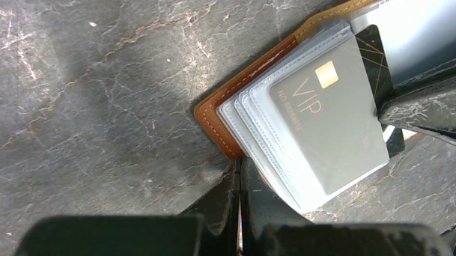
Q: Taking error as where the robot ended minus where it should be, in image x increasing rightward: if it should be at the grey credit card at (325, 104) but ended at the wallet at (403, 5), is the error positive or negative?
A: Positive
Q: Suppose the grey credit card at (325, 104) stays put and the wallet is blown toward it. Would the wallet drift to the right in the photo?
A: No
